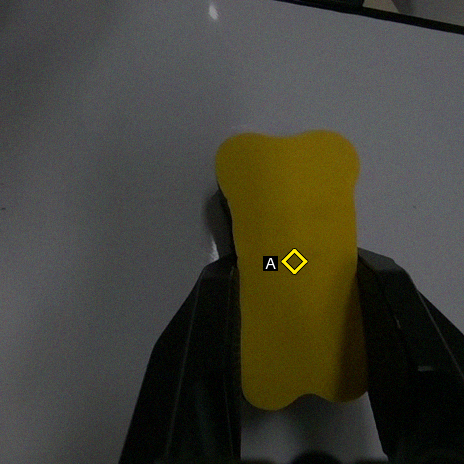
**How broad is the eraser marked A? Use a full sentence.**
The width of the eraser marked A is 2.7 centimeters.

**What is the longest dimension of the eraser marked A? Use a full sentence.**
The overall length of the eraser marked A works out to 6.2 centimeters.

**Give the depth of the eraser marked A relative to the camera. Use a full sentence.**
The depth of the eraser marked A is 8.8 centimeters.

